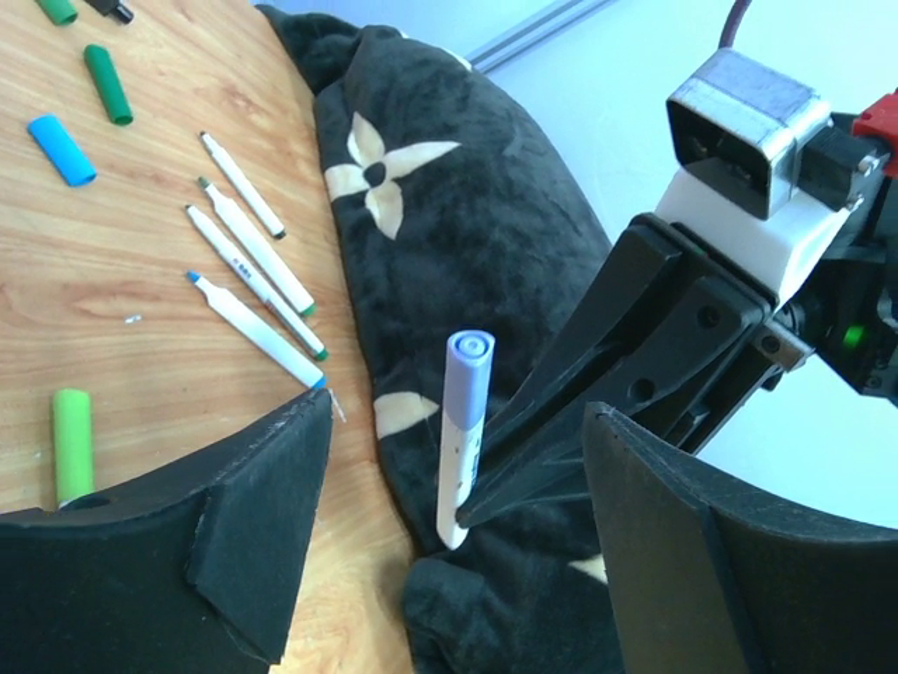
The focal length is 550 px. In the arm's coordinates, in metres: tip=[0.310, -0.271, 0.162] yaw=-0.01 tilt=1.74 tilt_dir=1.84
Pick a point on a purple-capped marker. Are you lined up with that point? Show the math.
Purple-capped marker: at (469, 347)
Going straight down, the gripper lands at: (454, 410)
Error right in the picture ≈ -0.013 m (measured parallel to the ground, though from here the point appears right of the landing spot)
Error up in the picture ≈ 0.003 m
Picture right, in the arm's axes = (cos(yaw), sin(yaw)) = (cos(-0.01), sin(-0.01)) = (1.000, -0.010)
Picture up, in the arm's axes = (-sin(yaw), cos(yaw)) = (0.010, 1.000)
Move = error right * picture right + error up * picture up = -0.013 * (1.000, -0.010) + 0.003 * (0.010, 1.000) = (-0.013, 0.003) m
Goal = tip + move = (0.310, -0.271) + (-0.013, 0.003) = (0.297, -0.268) m
Length of the move = sqrt((-0.013)^2 + 0.003^2) = 0.013 m
Lined up (within 0.02 m)? 0.013 < 0.02, so yes
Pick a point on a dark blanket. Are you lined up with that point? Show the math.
Dark blanket: at (469, 228)
Going straight down, the gripper lands at: (454, 410)
Error right in the picture ≈ 0.056 m
Error up in the picture ≈ 0.320 m
Picture right, in the arm's axes = (cos(yaw), sin(yaw)) = (cos(-0.01), sin(-0.01)) = (1.000, -0.010)
Picture up, in the arm's axes = (-sin(yaw), cos(yaw)) = (0.010, 1.000)
Move = error right * picture right + error up * picture up = 0.056 * (1.000, -0.010) + 0.320 * (0.010, 1.000) = (0.059, 0.319) m
Goal = tip + move = (0.310, -0.271) + (0.059, 0.319) = (0.369, 0.048) m
Length of the move = sqrt(0.059^2 + 0.319^2) = 0.324 m
Lined up (within 0.02 m)? 0.324 >= 0.02, so no
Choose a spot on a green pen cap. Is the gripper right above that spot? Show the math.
Green pen cap: at (98, 59)
Going straight down, the gripper lands at: (454, 410)
Error right in the picture ≈ -0.162 m
Error up in the picture ≈ 0.207 m
Picture right, in the arm's axes = (cos(yaw), sin(yaw)) = (cos(-0.01), sin(-0.01)) = (1.000, -0.010)
Picture up, in the arm's axes = (-sin(yaw), cos(yaw)) = (0.010, 1.000)
Move = error right * picture right + error up * picture up = -0.162 * (1.000, -0.010) + 0.207 * (0.010, 1.000) = (-0.160, 0.209) m
Goal = tip + move = (0.310, -0.271) + (-0.160, 0.209) = (0.150, -0.062) m
Length of the move = sqrt((-0.160)^2 + 0.209^2) = 0.263 m
Lined up (within 0.02 m)? 0.263 >= 0.02, so no
